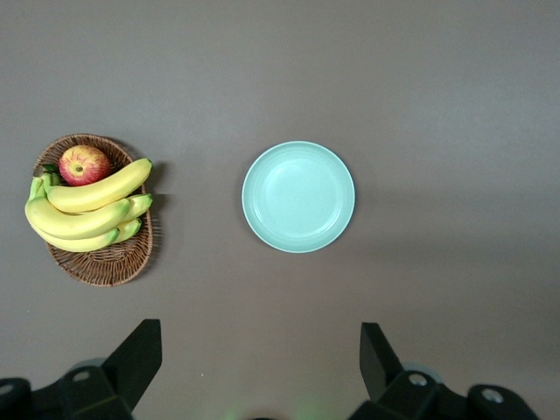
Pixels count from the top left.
**how wide would u say the plate is
Use centimeters.**
19.9 centimetres.

**Estimate the camera's range to the basket. Use centimeters.**
64.4 centimetres.

